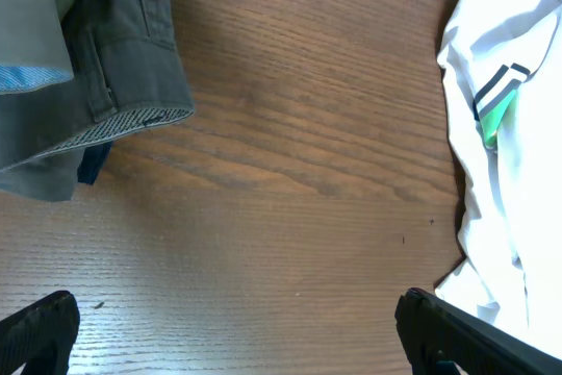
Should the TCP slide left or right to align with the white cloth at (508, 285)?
Right
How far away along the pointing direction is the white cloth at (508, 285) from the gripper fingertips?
About 0.186 m
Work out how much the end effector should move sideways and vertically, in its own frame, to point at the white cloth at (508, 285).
0.269 m right, 0.162 m down
